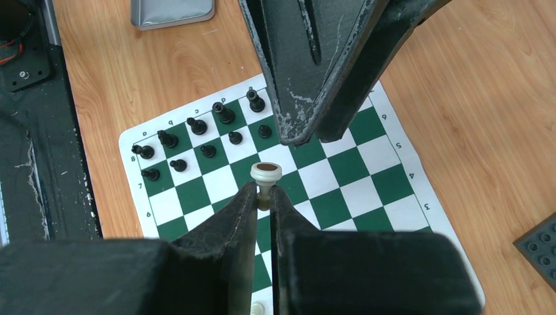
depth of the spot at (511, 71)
32 cm or so.
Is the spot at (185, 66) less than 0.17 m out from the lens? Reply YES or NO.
NO
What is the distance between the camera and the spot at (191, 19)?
The spot at (191, 19) sits about 38 cm away.
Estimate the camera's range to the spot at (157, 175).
The camera is 35 cm from the spot at (157, 175).
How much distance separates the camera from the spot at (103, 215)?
Its depth is about 36 cm.
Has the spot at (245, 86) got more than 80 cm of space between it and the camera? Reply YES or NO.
NO
